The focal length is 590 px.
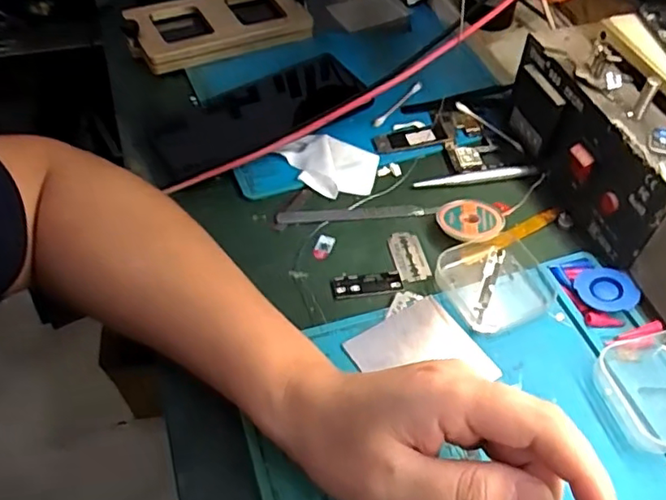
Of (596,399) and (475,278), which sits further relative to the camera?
(475,278)

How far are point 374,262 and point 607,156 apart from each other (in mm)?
160

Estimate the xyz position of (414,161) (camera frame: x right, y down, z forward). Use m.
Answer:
(0.064, -0.068, 0.454)

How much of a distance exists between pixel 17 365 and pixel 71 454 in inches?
8.87

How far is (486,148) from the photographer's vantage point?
462 mm

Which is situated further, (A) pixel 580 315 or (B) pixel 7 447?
(B) pixel 7 447

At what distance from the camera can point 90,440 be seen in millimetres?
1099

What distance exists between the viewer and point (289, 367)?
0.279 m

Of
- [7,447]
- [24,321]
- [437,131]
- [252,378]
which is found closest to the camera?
[252,378]

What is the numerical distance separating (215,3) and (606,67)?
0.371 metres

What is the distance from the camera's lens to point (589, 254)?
382mm

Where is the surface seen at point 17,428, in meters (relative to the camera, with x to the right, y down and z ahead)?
(-0.584, 0.332, 1.114)

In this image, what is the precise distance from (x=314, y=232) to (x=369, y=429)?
0.197m

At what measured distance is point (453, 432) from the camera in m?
0.223

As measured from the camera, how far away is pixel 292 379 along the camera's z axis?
0.894ft

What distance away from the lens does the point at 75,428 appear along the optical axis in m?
1.109

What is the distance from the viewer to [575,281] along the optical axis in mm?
366

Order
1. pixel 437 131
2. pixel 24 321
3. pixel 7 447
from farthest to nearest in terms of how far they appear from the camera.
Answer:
pixel 24 321 → pixel 7 447 → pixel 437 131

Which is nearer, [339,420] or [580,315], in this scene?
[339,420]

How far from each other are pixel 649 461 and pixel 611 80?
0.755 ft

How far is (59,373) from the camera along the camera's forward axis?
1159 mm

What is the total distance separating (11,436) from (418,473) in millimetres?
1115

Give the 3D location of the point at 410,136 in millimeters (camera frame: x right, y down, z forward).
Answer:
(62, -89, 468)
